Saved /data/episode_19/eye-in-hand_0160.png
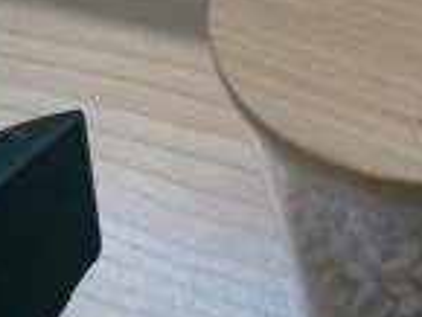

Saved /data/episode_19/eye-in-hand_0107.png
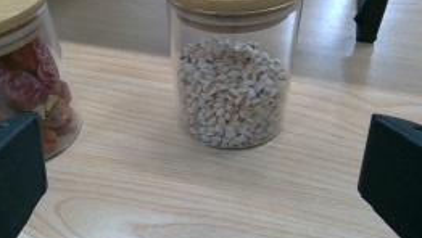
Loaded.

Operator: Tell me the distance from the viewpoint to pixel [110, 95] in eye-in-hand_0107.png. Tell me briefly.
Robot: The camera is 245 mm from pixel [110, 95] in eye-in-hand_0107.png.
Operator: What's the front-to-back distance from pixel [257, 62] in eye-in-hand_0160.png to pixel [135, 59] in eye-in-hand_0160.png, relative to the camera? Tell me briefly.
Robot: 138 mm behind.
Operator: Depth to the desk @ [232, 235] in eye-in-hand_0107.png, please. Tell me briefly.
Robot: Looks like 165 mm.
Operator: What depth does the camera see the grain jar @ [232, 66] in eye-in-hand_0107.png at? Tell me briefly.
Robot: It's roughly 171 mm from the lens.
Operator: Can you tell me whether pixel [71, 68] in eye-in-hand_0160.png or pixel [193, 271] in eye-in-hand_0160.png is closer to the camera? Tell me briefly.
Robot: Pixel [193, 271] in eye-in-hand_0160.png is closer to the camera.
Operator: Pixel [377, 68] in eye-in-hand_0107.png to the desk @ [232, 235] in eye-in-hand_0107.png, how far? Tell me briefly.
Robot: That's roughly 180 mm.
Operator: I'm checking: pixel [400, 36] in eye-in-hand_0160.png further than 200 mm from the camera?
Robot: No.
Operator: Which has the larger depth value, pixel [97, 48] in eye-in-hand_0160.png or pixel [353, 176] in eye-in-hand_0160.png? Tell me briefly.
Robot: Pixel [97, 48] in eye-in-hand_0160.png lies farther out.
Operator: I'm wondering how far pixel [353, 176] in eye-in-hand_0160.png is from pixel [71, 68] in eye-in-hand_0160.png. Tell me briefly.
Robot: I get 173 mm.
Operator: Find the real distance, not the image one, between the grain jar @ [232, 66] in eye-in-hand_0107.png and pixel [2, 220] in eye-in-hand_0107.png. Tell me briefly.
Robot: About 124 mm apart.
